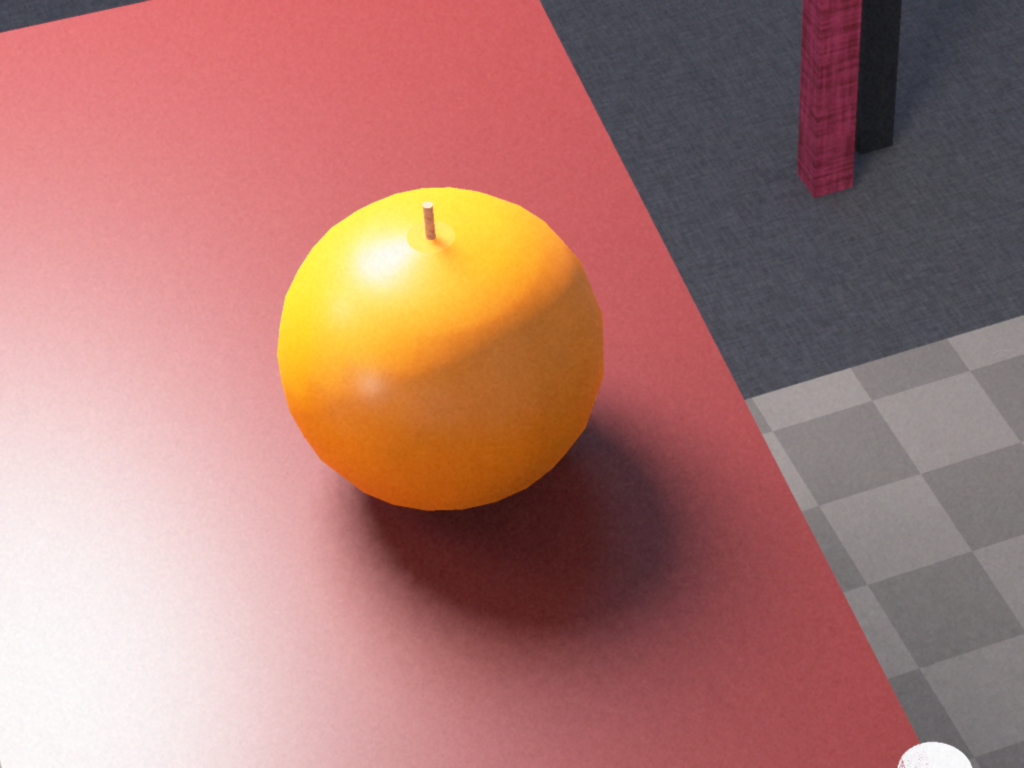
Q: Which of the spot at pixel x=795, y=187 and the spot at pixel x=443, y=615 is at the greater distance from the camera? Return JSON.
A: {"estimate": "spot at pixel x=795, y=187"}
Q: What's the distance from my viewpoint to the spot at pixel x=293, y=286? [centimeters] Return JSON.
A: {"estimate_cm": 66.0}
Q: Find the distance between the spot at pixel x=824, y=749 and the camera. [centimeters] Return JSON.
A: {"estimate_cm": 62.3}
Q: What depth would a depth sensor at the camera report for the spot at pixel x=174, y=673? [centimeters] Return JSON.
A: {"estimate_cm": 64.9}
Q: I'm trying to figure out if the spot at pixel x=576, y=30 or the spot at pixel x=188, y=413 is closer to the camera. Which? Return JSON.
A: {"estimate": "spot at pixel x=188, y=413"}
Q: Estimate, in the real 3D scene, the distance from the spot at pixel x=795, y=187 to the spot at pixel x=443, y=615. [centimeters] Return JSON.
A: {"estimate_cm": 160.9}
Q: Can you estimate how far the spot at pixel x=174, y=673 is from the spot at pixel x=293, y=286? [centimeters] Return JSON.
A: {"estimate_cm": 9.9}
